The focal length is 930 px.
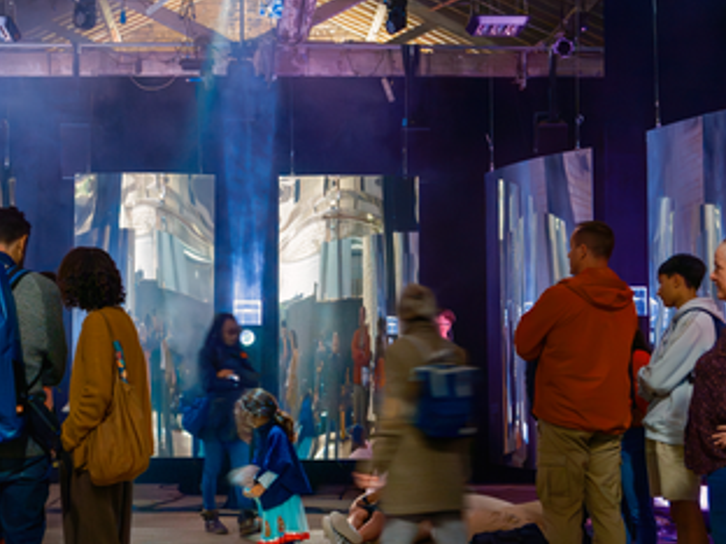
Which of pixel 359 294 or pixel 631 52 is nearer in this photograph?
pixel 631 52

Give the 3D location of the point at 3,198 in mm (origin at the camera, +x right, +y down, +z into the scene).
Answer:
(-3397, -692, 8559)

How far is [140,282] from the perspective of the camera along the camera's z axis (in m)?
9.05

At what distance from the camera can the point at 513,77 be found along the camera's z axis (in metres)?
11.1

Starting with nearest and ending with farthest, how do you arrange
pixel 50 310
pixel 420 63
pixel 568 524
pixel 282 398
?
1. pixel 50 310
2. pixel 568 524
3. pixel 282 398
4. pixel 420 63

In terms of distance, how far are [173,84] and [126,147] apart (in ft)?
2.92

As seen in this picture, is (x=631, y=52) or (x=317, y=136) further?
(x=317, y=136)

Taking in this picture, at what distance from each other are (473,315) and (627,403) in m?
6.46

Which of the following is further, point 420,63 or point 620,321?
point 420,63

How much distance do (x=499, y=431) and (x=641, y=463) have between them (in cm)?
501

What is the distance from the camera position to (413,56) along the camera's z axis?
1070cm

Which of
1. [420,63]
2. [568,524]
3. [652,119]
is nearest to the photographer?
[568,524]

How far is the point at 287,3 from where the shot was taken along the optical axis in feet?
33.2

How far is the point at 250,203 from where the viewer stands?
32.7ft

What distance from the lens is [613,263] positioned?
8950mm

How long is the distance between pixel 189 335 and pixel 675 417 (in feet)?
19.2

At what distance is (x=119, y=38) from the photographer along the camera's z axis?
12.5 m

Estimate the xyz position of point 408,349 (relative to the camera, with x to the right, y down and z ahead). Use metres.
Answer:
(0.17, 0.31, 3.64)

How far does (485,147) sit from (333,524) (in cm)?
615

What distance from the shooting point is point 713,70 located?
277 inches

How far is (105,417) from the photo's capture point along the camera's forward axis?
3.09 meters

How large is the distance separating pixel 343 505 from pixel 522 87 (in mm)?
5474

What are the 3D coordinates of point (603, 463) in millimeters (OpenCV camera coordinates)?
(1011, 823, 4041)
